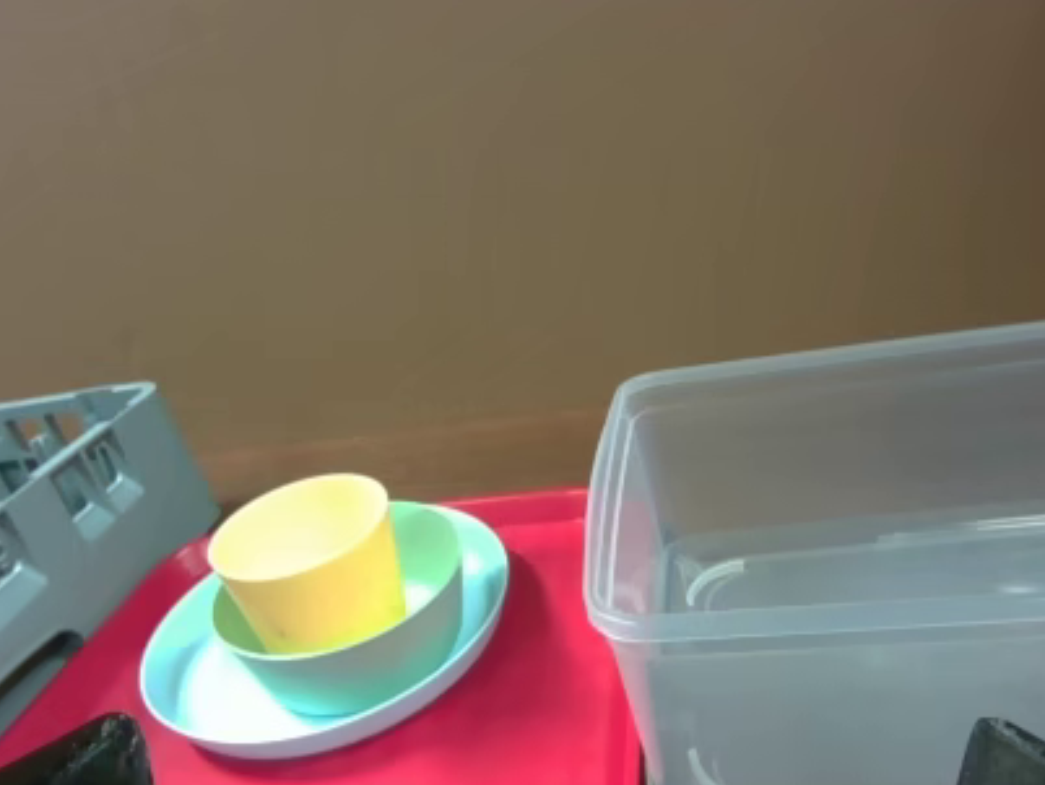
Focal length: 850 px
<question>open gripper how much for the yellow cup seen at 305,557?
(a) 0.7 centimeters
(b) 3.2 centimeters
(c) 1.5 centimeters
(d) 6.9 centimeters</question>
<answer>(d)</answer>
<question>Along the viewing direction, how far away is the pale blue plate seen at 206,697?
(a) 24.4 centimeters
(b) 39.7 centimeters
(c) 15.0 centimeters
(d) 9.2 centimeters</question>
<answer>(b)</answer>
